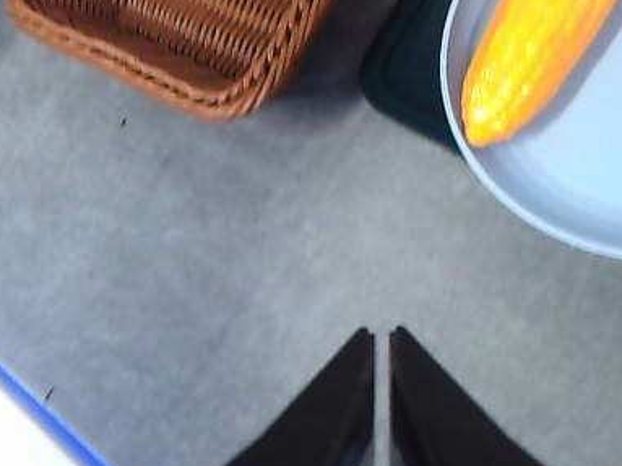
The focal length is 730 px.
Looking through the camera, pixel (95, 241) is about 43.7 cm away.
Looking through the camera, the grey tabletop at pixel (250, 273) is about 39.1 cm away.
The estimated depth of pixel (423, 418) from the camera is 8.9 cm.
